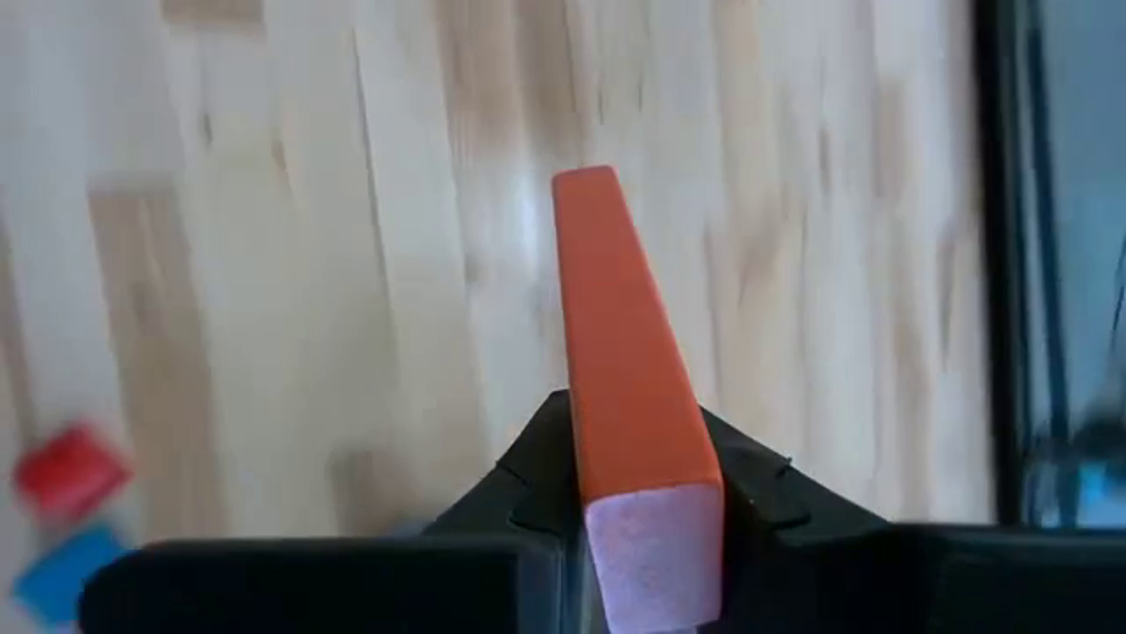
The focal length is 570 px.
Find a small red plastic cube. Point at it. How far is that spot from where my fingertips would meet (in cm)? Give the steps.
Where the fingertips would meet: at (625, 418), depth ~ 10.9 cm
Small red plastic cube: at (73, 472), depth ~ 26.0 cm
Forward = object depth - fingertip depth = 26.0 - 10.9 = 15.1 cm
Right of the fingertips ~ -23.9 cm
Down from the fingertips ~ 5.1 cm
Total distance = sqrt(forward**2 + right**2 + down**2) = sqrt(15.1**2 + (-23.9)**2 + 5.1**2) = 28.7 cm
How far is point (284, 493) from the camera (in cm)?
30.5
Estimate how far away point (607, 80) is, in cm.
34.9
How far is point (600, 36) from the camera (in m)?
0.347
